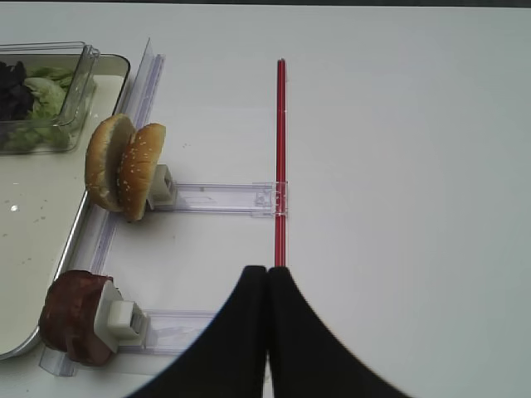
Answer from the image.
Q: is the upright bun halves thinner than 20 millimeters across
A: No.
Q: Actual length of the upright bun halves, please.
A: ~85 millimeters.
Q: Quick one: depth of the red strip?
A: ~450 millimeters.
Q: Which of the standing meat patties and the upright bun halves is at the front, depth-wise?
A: The standing meat patties.
